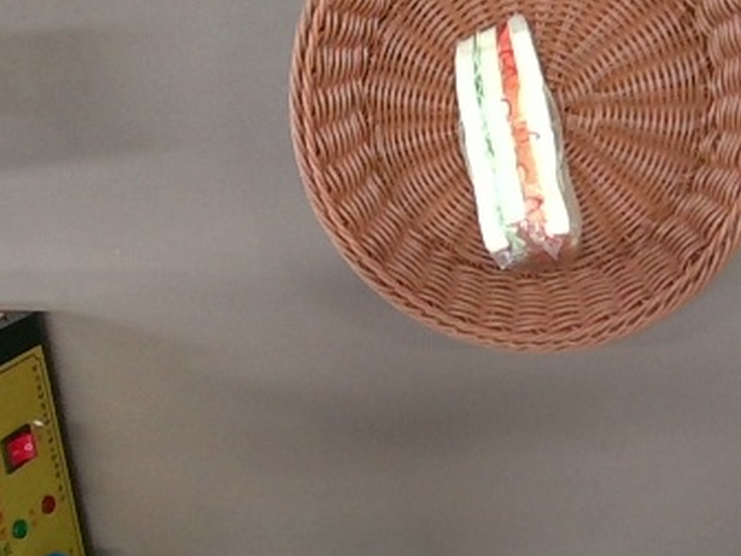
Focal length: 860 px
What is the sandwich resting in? A woven basket
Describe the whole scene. A round reddish-brown woven basket sits on a plain grey surface, with a wrapped sandwich showing white, green and red layers inside it. At the lower left, part of a device with a yellow panel, a red switch and small red and green round parts is visible.
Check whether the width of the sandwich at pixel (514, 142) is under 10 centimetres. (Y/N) Y.
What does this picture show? It shows a layered sandwich in clear wrapping in a round wicker basket on a grey surface, with part of a yellow and black device in the corner.
